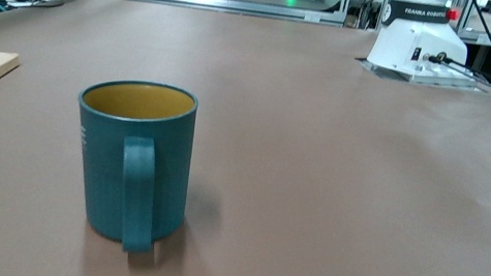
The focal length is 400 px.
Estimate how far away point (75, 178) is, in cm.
35.5
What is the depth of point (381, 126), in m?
0.560
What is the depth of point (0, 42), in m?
0.764
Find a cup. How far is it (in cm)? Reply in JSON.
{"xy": [135, 122], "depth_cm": 24.2}
